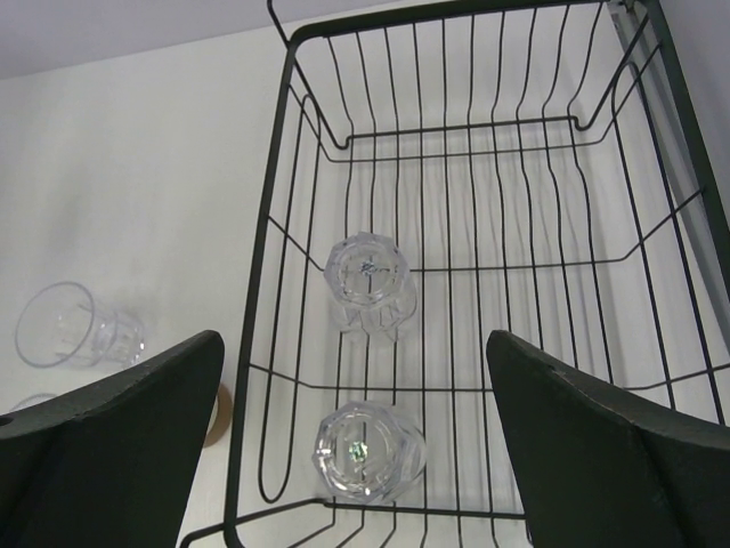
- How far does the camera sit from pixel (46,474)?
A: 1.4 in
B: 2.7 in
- B
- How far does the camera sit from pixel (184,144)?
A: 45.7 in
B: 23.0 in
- B
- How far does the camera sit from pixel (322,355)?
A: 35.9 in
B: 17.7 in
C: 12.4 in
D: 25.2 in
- B
